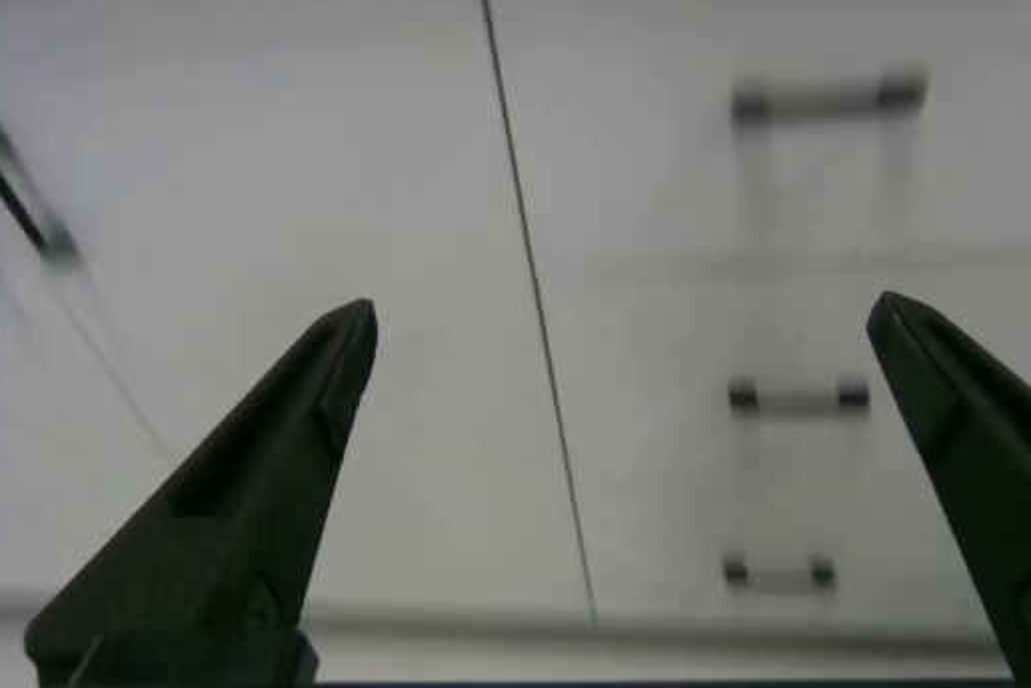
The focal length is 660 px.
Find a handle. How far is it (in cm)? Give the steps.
Position in the image: (888, 99)
Opposite edges: (731, 109), (926, 91)
Apparent size = sqrt((926 - 731)**2 + (109 - 91)**2) = 196 px
True size ~ 10.2 cm
Depth = focal length * true size / apparent size = 660 * 10.2 / 196 = 34.3 cm
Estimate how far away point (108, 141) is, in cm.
41.5
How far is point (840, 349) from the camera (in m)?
0.458
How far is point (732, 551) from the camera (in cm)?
60.2
